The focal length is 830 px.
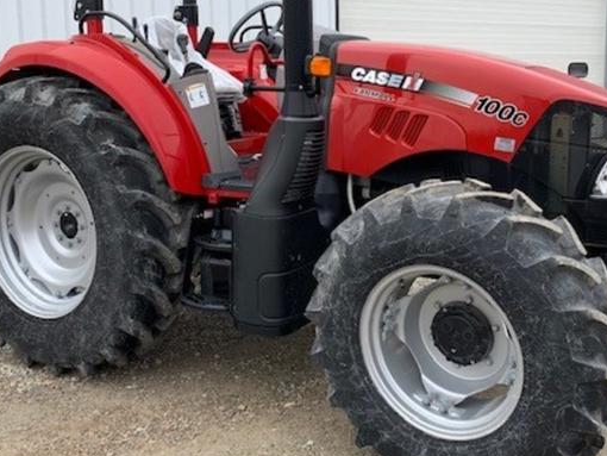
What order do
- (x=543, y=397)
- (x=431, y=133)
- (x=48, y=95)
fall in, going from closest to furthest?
(x=543, y=397) < (x=431, y=133) < (x=48, y=95)

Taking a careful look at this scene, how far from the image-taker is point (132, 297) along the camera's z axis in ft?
10.2

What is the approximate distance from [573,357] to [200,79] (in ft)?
5.95

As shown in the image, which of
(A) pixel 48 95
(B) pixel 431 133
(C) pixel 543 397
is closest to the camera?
(C) pixel 543 397

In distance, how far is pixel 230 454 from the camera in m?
2.83

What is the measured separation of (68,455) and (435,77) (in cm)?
174

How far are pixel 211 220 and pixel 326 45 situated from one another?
0.84 meters

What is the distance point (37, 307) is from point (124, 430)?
0.80m

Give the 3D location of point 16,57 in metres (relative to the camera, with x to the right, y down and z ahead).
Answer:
(-1.22, -0.73, 3.54)

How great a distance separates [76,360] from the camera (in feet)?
10.9

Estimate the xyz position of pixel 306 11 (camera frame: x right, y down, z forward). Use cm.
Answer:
(1, -75, 286)

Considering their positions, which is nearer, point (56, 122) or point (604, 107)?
point (604, 107)

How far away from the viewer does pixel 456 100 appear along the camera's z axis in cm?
271

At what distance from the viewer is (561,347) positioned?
7.45 ft

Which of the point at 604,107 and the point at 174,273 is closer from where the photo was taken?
the point at 604,107

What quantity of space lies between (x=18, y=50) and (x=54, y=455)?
5.65 feet

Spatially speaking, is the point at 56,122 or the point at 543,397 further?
the point at 56,122

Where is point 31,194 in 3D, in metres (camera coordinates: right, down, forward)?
(-1.17, -0.14, 3.59)

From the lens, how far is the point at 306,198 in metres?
3.01

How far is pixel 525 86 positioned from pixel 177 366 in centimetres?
185

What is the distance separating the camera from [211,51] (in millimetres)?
4203

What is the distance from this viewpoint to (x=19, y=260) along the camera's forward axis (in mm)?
3623

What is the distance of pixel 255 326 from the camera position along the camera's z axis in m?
2.96
